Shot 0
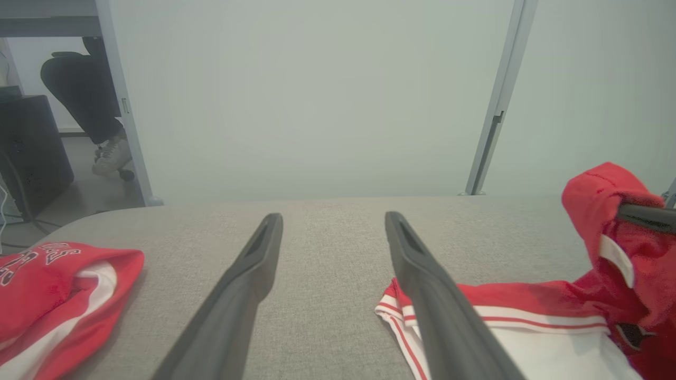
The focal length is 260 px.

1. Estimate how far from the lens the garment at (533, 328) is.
0.217 meters
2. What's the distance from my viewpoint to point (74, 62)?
1.115 meters
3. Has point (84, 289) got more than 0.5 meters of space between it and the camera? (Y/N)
N
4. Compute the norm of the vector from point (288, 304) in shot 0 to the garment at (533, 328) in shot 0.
0.214 meters
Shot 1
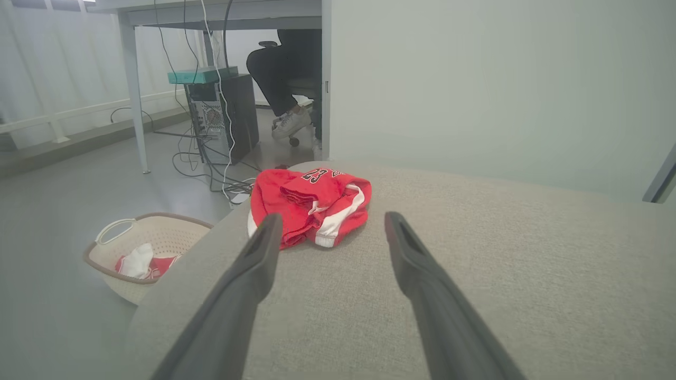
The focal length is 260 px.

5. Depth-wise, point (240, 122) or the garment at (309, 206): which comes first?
the garment at (309, 206)
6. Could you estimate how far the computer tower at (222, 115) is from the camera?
1.361 meters
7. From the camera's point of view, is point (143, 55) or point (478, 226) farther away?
point (143, 55)
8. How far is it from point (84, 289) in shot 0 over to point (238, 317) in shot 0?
0.244 meters
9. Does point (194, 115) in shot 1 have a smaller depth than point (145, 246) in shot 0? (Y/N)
N
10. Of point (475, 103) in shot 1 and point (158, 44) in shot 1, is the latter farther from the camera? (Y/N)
Y
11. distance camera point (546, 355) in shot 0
0.201 meters
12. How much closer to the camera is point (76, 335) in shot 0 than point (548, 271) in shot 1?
0.111 meters
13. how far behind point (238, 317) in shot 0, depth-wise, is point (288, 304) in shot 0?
0.174 meters
